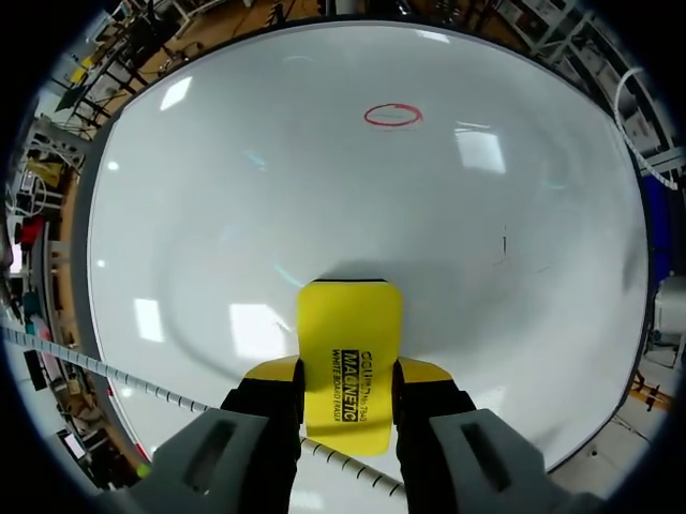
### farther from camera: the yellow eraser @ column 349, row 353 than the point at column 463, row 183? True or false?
False

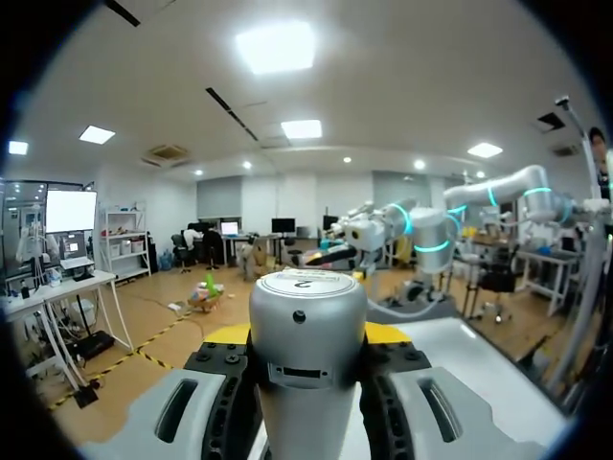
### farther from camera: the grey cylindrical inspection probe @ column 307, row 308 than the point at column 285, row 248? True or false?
False

